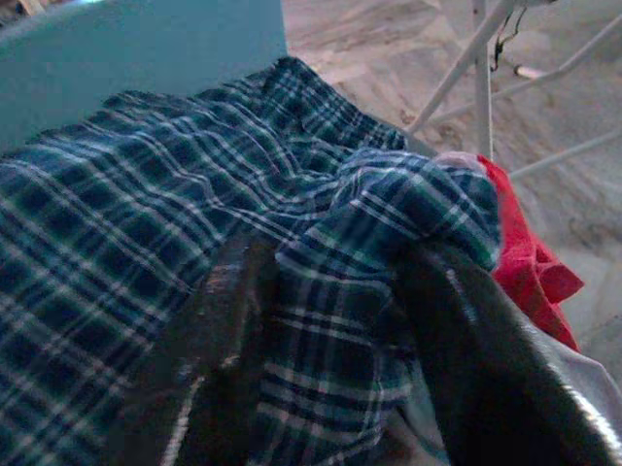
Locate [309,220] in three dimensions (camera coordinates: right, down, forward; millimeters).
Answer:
(-2, -4, 128)

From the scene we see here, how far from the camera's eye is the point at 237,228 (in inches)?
5.29

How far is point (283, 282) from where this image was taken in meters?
0.098

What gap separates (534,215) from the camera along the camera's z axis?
0.891 meters

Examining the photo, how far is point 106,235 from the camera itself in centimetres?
12.5

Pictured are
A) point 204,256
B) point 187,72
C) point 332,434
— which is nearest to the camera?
point 332,434

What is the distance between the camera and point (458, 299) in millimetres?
70

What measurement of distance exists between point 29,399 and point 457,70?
72.9cm

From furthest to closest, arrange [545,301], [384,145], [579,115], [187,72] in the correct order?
1. [579,115]
2. [187,72]
3. [384,145]
4. [545,301]

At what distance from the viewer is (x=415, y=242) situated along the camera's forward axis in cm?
9.3

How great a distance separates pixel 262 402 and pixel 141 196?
0.084 m

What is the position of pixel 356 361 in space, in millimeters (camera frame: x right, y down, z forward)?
(10, 30, 92)

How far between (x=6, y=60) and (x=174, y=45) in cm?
10.6

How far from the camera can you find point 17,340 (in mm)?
107

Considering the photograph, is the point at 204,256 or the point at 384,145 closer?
the point at 204,256

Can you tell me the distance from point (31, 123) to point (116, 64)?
0.071 m

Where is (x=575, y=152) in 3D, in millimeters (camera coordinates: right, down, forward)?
(625, -191, 939)

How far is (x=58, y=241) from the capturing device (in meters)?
0.124

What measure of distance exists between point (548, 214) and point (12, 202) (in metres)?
0.988

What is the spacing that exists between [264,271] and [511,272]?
13.8 cm

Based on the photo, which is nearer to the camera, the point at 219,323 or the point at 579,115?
the point at 219,323

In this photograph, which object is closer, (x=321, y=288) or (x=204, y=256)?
(x=321, y=288)

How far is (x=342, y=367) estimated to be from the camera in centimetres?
9.2
